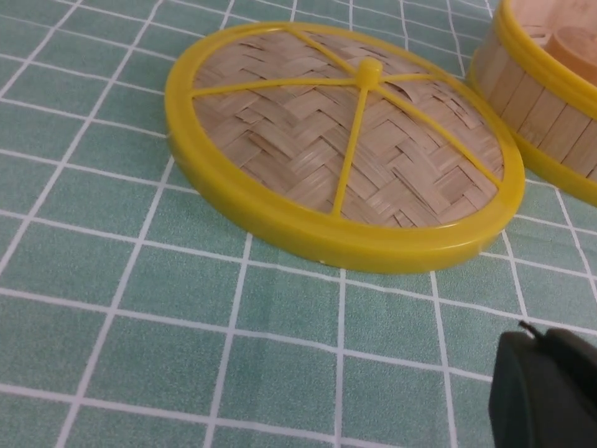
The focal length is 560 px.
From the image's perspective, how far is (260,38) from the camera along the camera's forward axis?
0.358 m

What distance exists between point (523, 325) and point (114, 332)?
18.0 cm

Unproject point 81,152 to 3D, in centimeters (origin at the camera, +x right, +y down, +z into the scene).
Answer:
(-10.8, -3.5, 28.5)

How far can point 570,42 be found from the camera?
1.223 feet

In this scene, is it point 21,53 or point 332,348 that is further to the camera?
point 21,53

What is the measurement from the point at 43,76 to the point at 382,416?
257 mm

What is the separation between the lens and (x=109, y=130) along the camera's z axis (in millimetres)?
301

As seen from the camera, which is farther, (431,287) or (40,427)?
(431,287)

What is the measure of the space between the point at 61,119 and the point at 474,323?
0.766ft

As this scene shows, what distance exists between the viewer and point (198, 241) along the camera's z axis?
261 millimetres

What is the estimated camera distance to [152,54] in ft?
1.189

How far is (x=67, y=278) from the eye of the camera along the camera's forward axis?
23.1cm

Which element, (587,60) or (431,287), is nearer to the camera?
(431,287)

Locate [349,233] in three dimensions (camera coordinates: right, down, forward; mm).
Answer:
(24, 5, 262)

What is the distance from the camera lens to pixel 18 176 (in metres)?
0.265

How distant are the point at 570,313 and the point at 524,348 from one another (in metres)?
0.207

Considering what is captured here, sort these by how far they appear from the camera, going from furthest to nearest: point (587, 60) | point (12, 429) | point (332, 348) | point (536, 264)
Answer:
point (587, 60), point (536, 264), point (332, 348), point (12, 429)

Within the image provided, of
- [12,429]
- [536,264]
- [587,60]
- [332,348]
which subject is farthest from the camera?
[587,60]

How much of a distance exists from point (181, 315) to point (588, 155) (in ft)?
0.882

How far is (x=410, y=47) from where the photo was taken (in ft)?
1.501

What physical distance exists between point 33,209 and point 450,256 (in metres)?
0.195

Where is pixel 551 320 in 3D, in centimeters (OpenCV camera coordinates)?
(12.7, 4.9, 27.9)

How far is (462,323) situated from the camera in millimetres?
263
